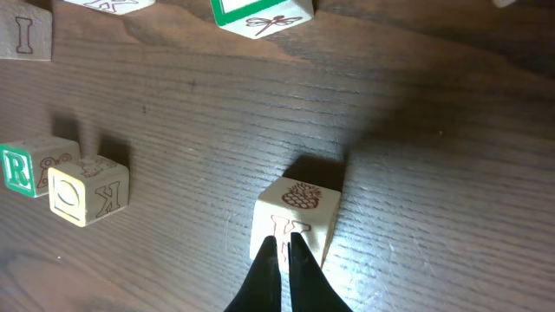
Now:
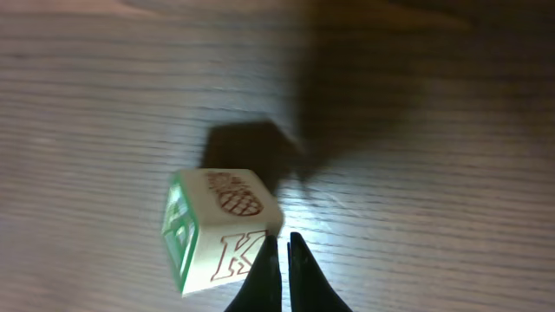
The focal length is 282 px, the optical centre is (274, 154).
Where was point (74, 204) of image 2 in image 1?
[198, 206]
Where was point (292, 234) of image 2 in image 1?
on the gripper
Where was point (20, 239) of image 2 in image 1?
[146, 227]
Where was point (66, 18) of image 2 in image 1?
[236, 60]
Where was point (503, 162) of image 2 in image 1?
out of view
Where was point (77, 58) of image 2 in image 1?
[236, 90]
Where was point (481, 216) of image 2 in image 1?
out of view
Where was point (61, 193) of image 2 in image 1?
[190, 195]
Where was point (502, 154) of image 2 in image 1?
out of view
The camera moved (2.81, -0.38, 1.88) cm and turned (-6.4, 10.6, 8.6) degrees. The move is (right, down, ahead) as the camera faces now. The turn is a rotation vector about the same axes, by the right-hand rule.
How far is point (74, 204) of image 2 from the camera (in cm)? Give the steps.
Same point in image 1: (198, 206)
Lens distortion: small
Corrected for the turn = (198, 206) rotated by (6.4, -10.6, -8.6) degrees = (147, 192)
Disparity in x = 147 − 74 = 73 px
Pixels from centre = 147 − 274 = -127 px
Depth = (focal length × move right − pixels from centre × move ahead) ÷ disparity = (282 × 2.81 − (-127) × 1.88) ÷ 73 = (792.42 − (-238.76)) ÷ 73 = 1031.18 ÷ 73 = 14.1 cm
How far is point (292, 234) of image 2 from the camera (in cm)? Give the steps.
Same point in image 1: it moves with the camera, so can't triangulate
Depth by eye ≈ 9.1 cm
